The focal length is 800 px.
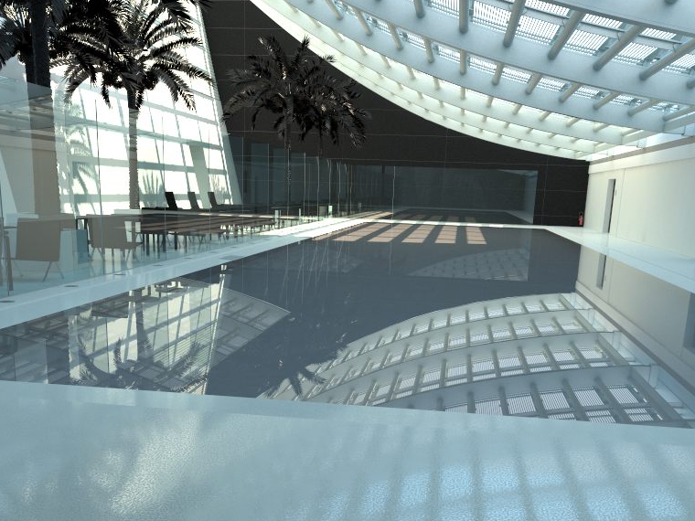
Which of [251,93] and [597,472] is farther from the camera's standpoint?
[251,93]

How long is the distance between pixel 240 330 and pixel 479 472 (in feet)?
15.8

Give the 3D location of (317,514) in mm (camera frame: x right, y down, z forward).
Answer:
(-138, 1168, 3571)

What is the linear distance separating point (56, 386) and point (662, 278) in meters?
13.4

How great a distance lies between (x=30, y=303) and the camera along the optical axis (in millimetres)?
9848

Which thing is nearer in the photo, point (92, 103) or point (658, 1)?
point (658, 1)

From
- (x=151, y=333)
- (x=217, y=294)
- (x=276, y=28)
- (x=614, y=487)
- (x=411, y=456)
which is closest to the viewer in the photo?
(x=614, y=487)

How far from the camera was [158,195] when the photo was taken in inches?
607

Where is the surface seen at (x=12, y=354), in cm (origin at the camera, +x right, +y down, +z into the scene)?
(-298, 82, 704)

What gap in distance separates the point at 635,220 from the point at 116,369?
86.6ft

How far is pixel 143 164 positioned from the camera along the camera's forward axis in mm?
14673

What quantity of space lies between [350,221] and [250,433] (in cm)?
3439

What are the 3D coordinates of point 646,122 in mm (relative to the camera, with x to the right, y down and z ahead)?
(8308, -3749, 23330)

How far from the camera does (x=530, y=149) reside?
41546mm

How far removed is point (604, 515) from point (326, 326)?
5614 millimetres

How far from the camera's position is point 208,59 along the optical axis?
4320 centimetres

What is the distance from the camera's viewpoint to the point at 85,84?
27934 mm

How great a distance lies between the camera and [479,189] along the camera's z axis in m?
41.3

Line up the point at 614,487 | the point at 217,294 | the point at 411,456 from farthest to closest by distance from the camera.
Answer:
the point at 217,294 → the point at 411,456 → the point at 614,487

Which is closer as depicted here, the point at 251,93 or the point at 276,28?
the point at 251,93

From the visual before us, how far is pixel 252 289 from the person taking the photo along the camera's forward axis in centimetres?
1224

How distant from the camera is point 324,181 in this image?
33871 millimetres

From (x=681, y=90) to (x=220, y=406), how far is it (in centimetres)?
1488
